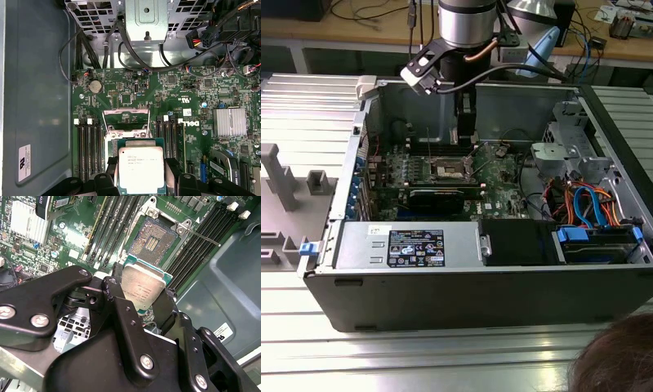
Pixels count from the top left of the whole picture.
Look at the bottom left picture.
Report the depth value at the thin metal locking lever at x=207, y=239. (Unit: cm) The z-distance from the camera to the thin metal locking lever at x=207, y=239 is 22.5 cm.
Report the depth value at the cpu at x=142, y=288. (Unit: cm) The z-distance from the camera to the cpu at x=142, y=288 is 15.0 cm.
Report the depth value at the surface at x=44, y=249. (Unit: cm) The z-distance from the camera to the surface at x=44, y=249 is 23.8 cm.
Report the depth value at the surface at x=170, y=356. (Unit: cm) The z-distance from the camera to the surface at x=170, y=356 is 8.1 cm.
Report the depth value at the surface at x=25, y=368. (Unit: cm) The z-distance from the camera to the surface at x=25, y=368 is 5.6 cm.
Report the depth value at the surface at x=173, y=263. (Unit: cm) The z-distance from the camera to the surface at x=173, y=263 is 24.5 cm.
